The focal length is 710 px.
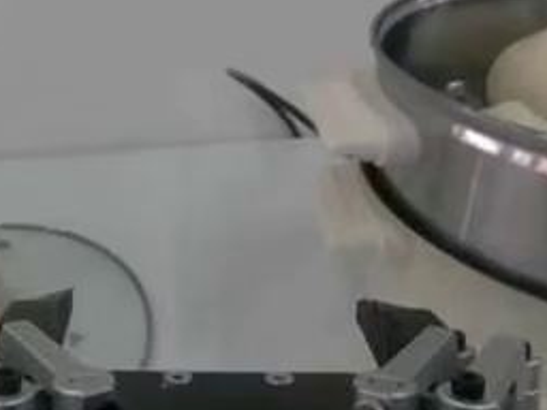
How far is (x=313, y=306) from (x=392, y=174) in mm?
199

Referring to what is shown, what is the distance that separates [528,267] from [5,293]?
1.164 feet

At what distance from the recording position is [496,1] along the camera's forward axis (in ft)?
1.57

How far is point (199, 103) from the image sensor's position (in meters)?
0.72

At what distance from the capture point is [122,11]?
0.65m

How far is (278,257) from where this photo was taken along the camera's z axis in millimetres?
589

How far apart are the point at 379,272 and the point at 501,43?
19.8 centimetres

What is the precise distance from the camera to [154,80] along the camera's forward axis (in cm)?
69.7

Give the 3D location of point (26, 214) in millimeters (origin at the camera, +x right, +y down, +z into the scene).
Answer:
(-228, 9, 628)

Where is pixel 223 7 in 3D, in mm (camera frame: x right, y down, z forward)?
(-49, -191, 667)

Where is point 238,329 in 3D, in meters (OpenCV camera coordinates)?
(-0.027, 0.089, 0.519)

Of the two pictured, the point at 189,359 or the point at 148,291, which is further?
the point at 148,291

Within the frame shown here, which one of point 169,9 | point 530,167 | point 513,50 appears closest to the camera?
point 530,167

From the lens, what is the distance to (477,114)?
30.5cm

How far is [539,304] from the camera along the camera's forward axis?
0.32 metres

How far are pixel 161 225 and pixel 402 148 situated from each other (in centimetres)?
32.8

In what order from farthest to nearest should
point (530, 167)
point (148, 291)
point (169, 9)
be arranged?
point (169, 9) > point (148, 291) > point (530, 167)

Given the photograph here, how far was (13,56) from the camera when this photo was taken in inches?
25.90

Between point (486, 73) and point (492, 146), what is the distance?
199 mm

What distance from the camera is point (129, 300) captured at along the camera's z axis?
52.3 cm

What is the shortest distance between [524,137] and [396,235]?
3.71 inches

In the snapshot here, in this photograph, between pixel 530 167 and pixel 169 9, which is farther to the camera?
pixel 169 9

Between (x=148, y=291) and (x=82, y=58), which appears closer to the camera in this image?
(x=148, y=291)
